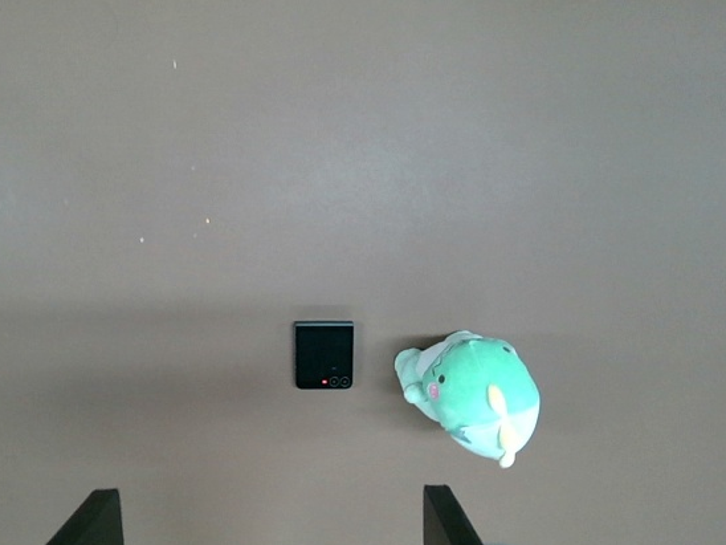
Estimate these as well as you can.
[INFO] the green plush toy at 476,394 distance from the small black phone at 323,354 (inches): 8.4
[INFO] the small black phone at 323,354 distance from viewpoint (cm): 62.3
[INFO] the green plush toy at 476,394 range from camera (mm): 457
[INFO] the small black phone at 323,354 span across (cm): 7.1
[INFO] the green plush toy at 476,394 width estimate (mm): 102
